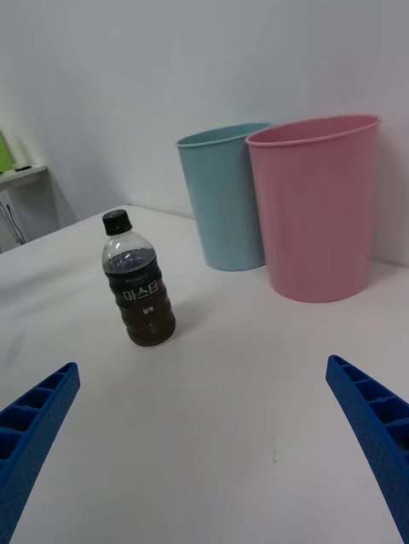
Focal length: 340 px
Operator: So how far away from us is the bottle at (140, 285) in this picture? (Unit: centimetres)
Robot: 40.9
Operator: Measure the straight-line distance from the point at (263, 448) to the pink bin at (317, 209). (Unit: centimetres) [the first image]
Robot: 27.3
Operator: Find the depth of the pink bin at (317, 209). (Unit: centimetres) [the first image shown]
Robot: 40.4
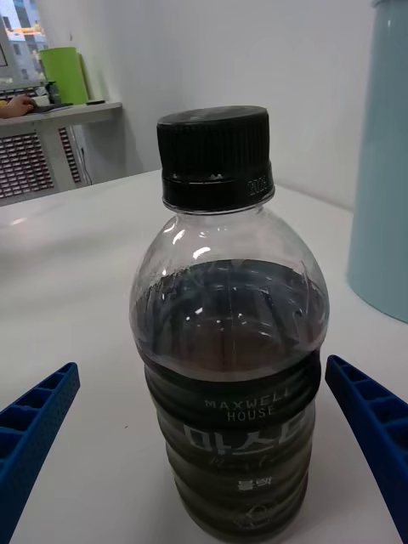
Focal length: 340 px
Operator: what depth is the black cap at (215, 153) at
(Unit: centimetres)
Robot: 8.0
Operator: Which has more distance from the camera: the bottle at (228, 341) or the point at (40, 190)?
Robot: point at (40, 190)
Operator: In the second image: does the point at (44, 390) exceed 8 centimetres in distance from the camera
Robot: Yes
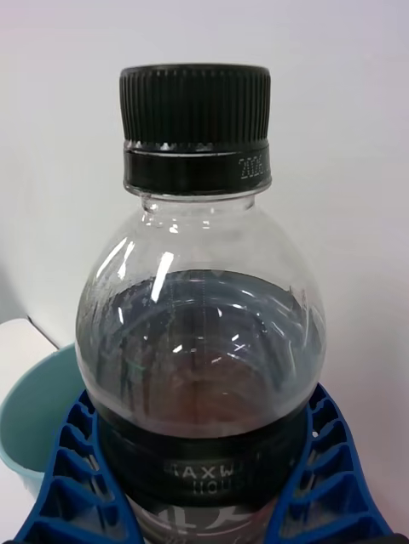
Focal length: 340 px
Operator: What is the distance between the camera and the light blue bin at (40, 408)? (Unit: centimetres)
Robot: 34.1
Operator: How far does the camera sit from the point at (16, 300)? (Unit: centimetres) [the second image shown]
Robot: 36.6
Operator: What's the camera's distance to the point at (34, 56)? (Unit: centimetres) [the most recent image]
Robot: 33.3
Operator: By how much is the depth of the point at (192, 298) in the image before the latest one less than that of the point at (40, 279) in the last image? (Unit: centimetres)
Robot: 53.6
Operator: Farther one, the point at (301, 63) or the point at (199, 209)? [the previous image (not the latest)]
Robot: point at (301, 63)
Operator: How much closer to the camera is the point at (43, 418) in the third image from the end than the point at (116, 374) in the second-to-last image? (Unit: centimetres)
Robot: 15.2
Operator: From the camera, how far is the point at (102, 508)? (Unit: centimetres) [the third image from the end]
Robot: 28.1
